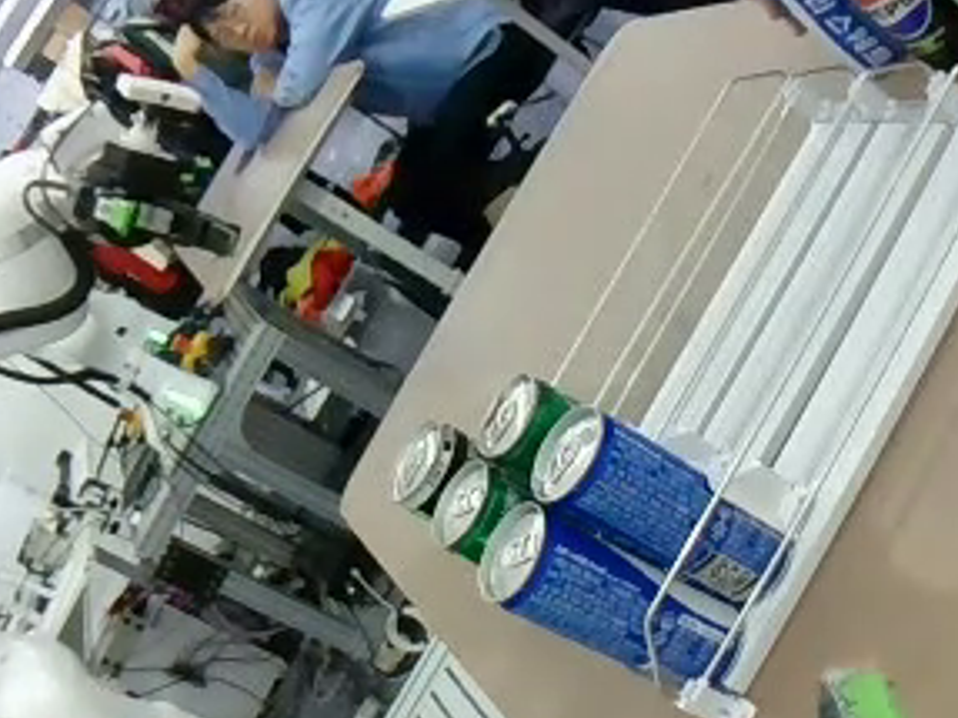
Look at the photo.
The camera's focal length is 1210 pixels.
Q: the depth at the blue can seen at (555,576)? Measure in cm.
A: 55.9
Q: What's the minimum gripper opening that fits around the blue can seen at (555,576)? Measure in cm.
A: 5.0
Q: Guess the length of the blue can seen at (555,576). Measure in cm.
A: 13.1
